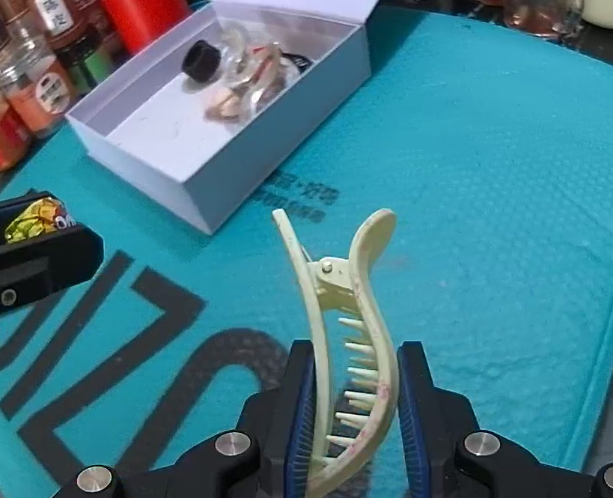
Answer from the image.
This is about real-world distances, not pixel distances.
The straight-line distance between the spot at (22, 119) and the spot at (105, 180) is 21 cm.
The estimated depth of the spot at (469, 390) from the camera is 24 cm.
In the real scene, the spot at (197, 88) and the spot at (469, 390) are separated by 41 cm, point to point.
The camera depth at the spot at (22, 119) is 50 cm.
